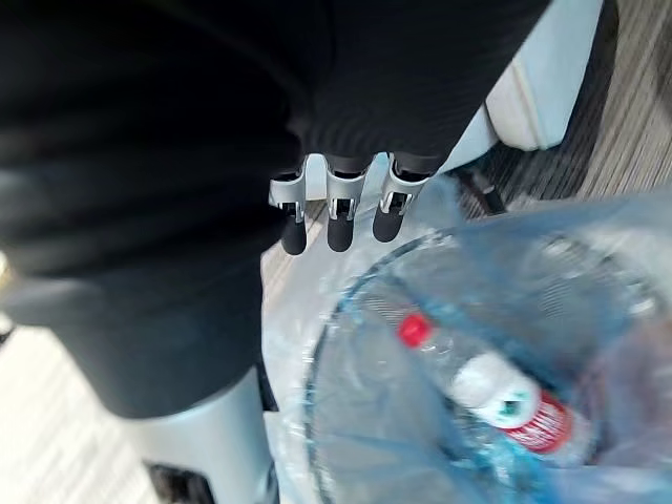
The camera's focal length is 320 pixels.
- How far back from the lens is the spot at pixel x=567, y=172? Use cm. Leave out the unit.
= 42.0
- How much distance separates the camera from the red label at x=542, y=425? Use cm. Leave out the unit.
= 23.8
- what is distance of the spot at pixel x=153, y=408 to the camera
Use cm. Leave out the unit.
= 6.2
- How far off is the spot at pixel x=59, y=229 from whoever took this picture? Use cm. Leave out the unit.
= 4.4
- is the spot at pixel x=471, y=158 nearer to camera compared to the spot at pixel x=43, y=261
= Nope
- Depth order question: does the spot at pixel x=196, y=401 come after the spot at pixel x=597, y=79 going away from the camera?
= Nope
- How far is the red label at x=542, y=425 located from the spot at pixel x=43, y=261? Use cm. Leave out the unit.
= 30.6
